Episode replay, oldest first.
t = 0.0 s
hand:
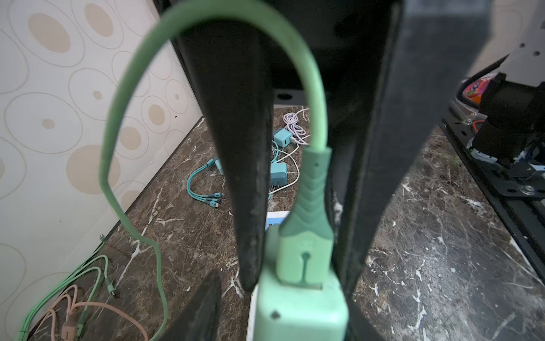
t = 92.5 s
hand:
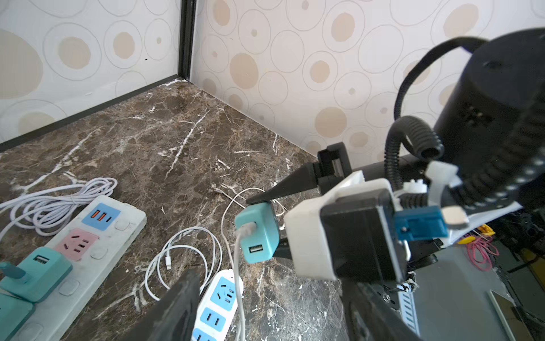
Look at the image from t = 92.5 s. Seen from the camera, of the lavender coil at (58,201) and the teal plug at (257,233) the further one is the lavender coil.
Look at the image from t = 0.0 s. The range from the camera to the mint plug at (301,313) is 2.1 inches.
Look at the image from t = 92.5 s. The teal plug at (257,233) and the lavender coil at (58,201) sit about 13.5 inches from each other.
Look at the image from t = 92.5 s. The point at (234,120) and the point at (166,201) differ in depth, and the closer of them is the point at (166,201).
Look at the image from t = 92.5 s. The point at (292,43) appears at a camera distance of 21.8 inches.
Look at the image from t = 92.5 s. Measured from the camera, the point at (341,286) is 15.6 inches away.
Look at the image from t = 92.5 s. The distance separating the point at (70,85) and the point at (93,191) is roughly 10.3 inches.
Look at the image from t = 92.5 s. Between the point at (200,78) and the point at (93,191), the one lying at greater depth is the point at (200,78).
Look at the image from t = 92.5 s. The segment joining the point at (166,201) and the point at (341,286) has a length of 15.3 inches.
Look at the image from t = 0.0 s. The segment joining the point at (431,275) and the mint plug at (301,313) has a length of 11.9 inches.
